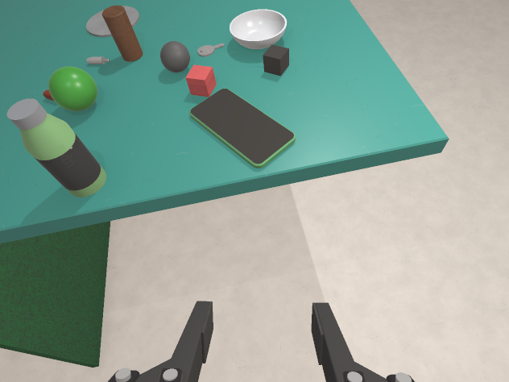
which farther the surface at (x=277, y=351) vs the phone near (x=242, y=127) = surface at (x=277, y=351)
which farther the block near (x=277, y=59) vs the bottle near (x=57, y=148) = block
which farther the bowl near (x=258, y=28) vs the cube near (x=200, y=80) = bowl
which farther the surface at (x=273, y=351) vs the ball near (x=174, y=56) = surface at (x=273, y=351)
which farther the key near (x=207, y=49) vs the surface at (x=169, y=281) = surface at (x=169, y=281)
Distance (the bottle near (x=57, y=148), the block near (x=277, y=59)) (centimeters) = 31
